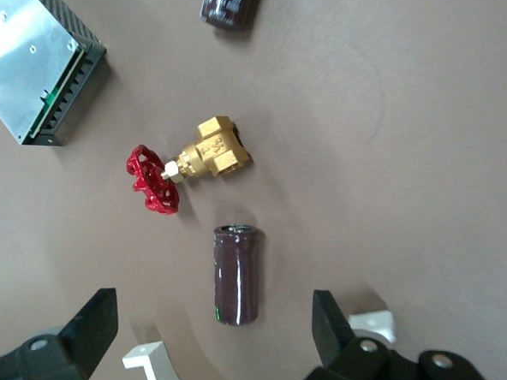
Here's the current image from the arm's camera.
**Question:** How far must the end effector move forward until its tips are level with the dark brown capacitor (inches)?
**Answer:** About 2.0 inches.

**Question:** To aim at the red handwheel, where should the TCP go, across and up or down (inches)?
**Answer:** Left: 1.5 inches, up: 1.9 inches.

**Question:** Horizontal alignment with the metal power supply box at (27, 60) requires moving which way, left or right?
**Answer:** Left.

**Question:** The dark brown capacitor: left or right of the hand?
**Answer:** Right.

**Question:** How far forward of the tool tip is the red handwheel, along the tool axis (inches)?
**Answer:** About 2.3 inches.

